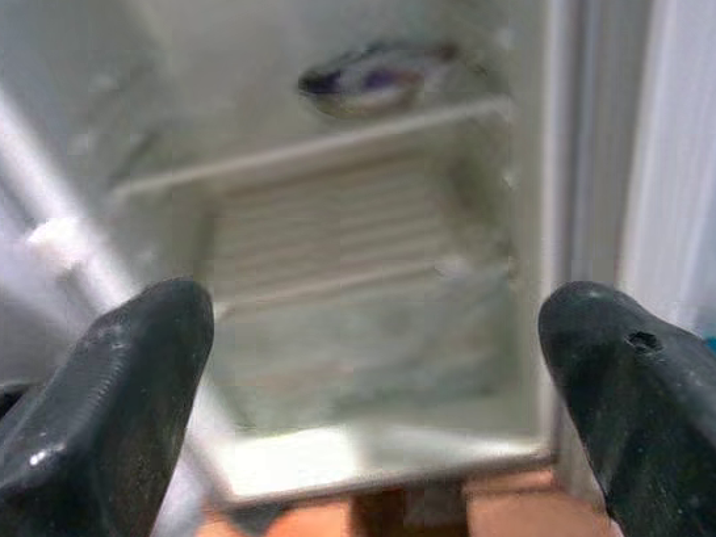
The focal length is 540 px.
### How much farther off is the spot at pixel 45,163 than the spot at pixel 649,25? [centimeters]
10.1

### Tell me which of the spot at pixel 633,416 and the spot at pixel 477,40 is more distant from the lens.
spot at pixel 477,40

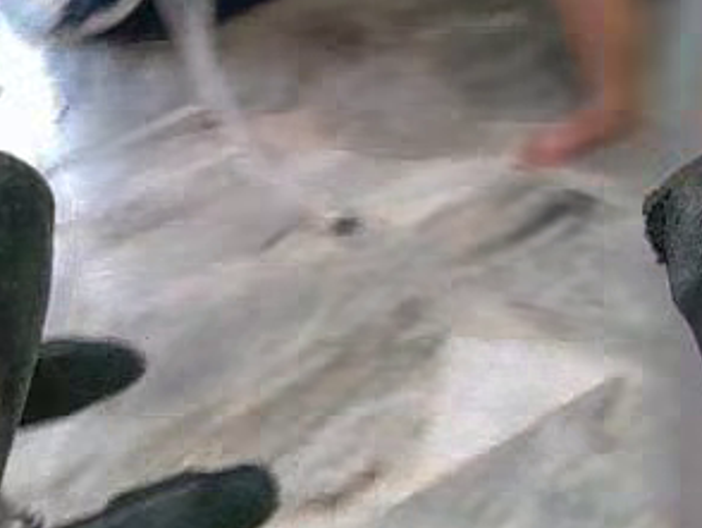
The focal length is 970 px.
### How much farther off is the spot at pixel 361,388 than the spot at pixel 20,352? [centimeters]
117.9

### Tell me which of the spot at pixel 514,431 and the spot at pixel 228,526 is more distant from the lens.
spot at pixel 514,431

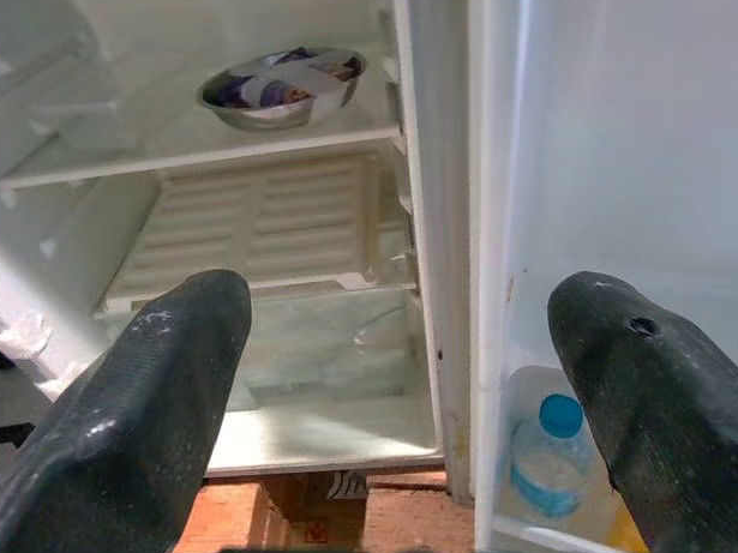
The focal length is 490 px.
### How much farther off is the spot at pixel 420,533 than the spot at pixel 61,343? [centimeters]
8.7

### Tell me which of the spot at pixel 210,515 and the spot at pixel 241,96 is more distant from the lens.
spot at pixel 210,515

